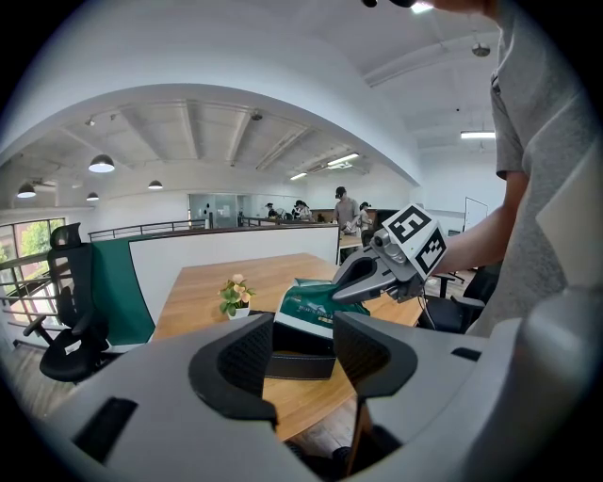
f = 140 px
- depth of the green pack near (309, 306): 19.8 cm
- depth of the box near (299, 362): 22.3 cm
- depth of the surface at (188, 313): 40.8 cm
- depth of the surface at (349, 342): 9.1 cm
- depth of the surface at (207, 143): 365.6 cm
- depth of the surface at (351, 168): 443.7 cm
